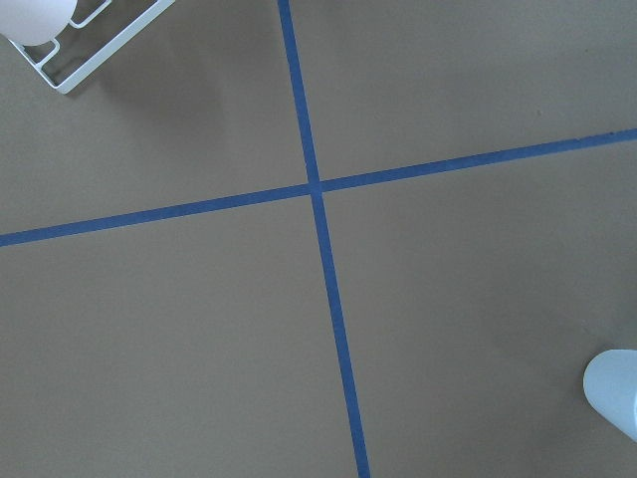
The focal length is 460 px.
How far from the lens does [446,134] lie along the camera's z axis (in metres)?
0.407

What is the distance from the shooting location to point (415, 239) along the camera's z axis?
402mm

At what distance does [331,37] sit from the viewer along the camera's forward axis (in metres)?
0.412

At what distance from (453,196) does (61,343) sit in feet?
1.190

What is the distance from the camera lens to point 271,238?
40.3cm

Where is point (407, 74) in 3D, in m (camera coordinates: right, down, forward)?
(0.078, -0.148, 0.410)

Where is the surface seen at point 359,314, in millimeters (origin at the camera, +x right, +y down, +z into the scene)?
(35, 63, 399)

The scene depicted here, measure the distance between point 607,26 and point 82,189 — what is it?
1.604ft

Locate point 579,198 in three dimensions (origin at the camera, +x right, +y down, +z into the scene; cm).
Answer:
(22.7, -3.8, 40.3)

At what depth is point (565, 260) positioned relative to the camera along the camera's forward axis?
1.313ft

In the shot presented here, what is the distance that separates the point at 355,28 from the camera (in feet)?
1.353

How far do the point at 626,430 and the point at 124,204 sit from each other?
17.06 inches

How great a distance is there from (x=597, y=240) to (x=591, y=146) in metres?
0.082

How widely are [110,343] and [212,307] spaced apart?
0.304 ft

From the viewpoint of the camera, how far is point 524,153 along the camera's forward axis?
40.6cm

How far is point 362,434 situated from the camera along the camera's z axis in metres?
0.394

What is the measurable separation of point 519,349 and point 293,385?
0.196 m

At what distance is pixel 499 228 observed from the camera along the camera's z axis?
0.402 meters
